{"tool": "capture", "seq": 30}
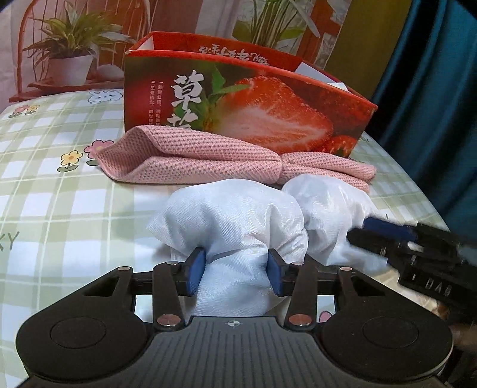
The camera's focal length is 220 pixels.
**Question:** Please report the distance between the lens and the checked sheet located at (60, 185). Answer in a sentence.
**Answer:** By my estimate, the checked sheet located at (60, 185) is 0.184 m from the camera.

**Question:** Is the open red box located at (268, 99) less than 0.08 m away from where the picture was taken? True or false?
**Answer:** false

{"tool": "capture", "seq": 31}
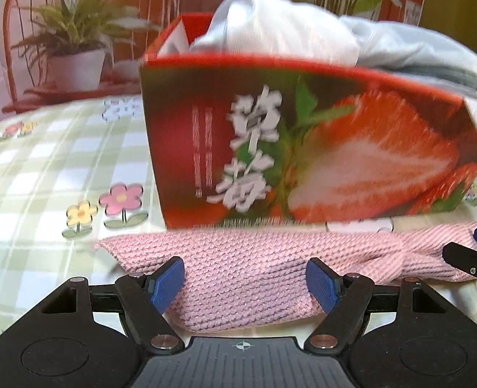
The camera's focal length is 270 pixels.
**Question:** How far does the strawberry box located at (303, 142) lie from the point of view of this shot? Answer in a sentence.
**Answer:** The distance from the camera to the strawberry box located at (303, 142) comes out to 0.153 m.

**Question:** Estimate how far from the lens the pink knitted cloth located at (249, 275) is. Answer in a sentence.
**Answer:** Measured from the camera, the pink knitted cloth located at (249, 275) is 0.135 m away.

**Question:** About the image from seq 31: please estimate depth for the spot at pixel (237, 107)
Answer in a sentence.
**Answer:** The camera sees the spot at pixel (237, 107) at a depth of 0.135 m.

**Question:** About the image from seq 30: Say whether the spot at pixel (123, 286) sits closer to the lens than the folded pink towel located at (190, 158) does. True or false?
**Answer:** true

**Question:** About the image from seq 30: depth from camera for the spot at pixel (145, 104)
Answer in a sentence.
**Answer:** The spot at pixel (145, 104) sits 0.182 m from the camera.

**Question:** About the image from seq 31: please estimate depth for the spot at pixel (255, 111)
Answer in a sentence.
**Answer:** Looking through the camera, the spot at pixel (255, 111) is about 0.137 m away.

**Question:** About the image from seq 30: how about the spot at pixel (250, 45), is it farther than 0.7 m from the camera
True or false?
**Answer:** false

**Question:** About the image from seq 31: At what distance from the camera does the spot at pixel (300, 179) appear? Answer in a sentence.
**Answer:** The depth at the spot at pixel (300, 179) is 0.174 m.

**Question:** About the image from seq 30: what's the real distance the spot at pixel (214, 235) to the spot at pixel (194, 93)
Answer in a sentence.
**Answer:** The real-world distance between the spot at pixel (214, 235) and the spot at pixel (194, 93) is approximately 0.133 m.

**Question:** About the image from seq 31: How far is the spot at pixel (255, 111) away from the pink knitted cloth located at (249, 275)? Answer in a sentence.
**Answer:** The segment joining the spot at pixel (255, 111) and the pink knitted cloth located at (249, 275) has a length of 0.085 m.

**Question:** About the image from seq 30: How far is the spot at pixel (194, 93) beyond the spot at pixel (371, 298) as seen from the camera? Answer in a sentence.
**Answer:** The camera's distance to the spot at pixel (194, 93) is greater than its distance to the spot at pixel (371, 298) by 0.124 m.

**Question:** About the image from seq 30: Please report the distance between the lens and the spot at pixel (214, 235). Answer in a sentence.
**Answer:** The estimated depth of the spot at pixel (214, 235) from the camera is 0.132 m.

